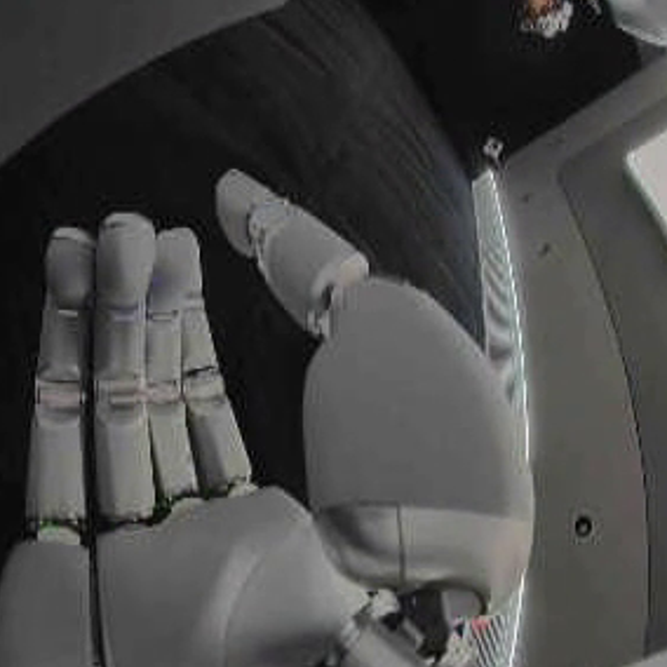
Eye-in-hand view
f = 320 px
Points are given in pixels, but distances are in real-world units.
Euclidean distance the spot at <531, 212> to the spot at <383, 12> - 1.83 metres.
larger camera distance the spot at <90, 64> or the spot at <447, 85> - The spot at <447, 85>.
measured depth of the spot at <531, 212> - 2.49 metres.
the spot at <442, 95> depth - 2.55 metres.
